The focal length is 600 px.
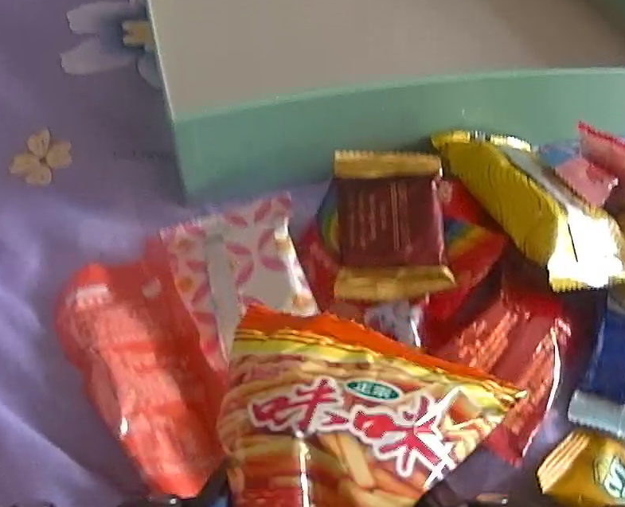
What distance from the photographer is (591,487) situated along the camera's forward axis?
19.8 cm

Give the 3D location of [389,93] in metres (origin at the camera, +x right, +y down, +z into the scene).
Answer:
(0.036, -0.076, 0.272)

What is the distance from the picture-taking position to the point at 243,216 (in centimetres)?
26.8

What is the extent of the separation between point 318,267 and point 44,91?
233 millimetres

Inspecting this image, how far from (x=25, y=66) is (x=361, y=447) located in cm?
37.5

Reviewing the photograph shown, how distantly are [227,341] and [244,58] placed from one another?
0.210 meters

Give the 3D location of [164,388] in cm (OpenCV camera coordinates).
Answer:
(-5.8, 5.1, 22.0)

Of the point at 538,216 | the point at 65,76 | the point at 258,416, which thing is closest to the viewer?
the point at 258,416

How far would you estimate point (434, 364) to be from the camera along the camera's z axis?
0.145m

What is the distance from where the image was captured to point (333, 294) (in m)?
0.241

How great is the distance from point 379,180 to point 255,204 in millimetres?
57

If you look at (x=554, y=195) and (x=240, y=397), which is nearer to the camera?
(x=240, y=397)

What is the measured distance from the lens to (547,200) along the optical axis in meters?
0.247

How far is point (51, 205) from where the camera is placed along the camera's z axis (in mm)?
290

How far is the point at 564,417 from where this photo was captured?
0.225 m

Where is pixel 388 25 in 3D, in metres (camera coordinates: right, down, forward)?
(0.053, -0.164, 0.400)

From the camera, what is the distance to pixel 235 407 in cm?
13.6

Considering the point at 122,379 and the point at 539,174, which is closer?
the point at 122,379

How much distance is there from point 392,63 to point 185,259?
0.656 feet

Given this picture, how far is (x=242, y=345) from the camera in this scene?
152 millimetres

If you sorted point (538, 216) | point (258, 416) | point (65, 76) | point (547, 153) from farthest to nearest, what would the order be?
point (65, 76) > point (547, 153) > point (538, 216) > point (258, 416)

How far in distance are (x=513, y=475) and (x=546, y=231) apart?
0.336 feet

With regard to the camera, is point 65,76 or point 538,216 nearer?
point 538,216
